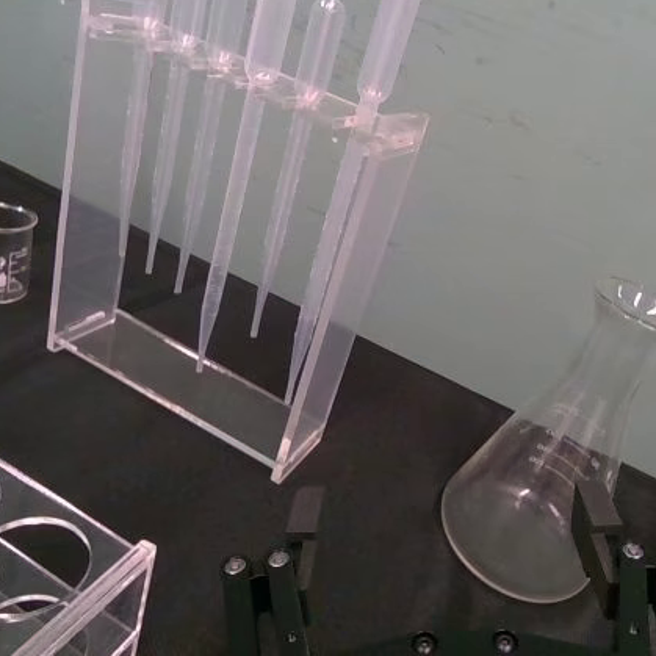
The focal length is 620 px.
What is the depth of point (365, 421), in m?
0.370
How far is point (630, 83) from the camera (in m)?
0.577
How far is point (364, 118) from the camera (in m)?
0.255
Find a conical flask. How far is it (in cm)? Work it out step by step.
Pixel: (509, 498)
Edge pixels: (496, 587), (612, 279)
Size in pixels = √((612 - 496)² + (587 - 279)²) = 329 px
True size ≈ 15.4 cm
Distance = focal length · true size / size in pixels = 620 · 15.4 / 329 = 29.0 cm
